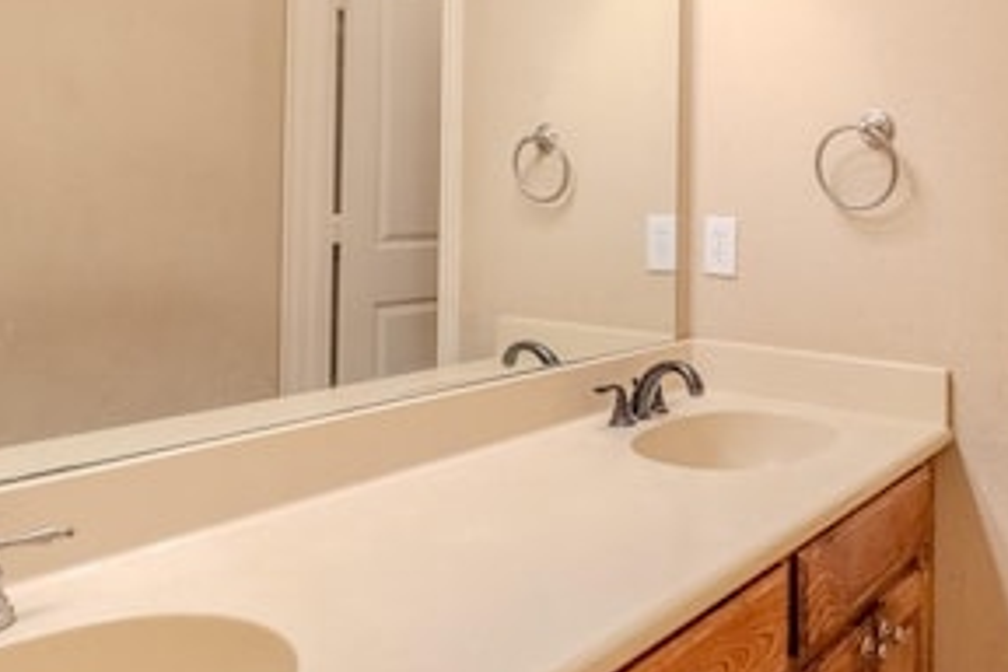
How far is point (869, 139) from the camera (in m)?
1.756
